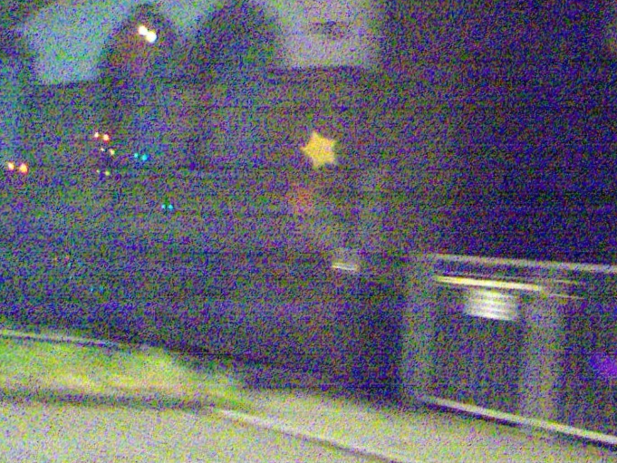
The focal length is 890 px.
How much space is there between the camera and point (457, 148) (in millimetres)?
11517

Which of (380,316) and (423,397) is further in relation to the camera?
(380,316)

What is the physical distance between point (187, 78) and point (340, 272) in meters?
3.24

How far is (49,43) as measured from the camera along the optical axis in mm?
12953

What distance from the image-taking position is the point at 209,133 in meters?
11.1

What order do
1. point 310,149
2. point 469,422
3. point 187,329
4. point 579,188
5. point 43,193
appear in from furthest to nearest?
point 579,188
point 43,193
point 187,329
point 310,149
point 469,422

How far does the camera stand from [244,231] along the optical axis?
1041 centimetres

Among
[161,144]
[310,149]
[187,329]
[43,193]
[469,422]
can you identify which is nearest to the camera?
[469,422]

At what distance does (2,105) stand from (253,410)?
7705 mm

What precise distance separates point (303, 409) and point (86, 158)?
213 inches

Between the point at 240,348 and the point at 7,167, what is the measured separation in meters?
5.37

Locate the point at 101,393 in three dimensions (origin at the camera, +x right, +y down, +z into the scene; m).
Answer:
(-1.76, 1.35, 7.95)

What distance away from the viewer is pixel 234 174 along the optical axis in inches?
413

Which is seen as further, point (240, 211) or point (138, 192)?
point (138, 192)

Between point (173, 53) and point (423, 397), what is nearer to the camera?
point (423, 397)

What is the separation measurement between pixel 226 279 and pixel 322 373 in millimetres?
1702

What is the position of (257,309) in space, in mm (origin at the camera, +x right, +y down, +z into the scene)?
(-545, 841, 10082)

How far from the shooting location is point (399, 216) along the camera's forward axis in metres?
10.5

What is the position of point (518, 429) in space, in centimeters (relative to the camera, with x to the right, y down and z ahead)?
(196, 178, 808)

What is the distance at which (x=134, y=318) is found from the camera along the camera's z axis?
1149cm

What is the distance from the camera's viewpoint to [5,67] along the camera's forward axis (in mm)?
13816

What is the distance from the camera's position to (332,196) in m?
9.66

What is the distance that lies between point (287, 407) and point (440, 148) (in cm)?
426
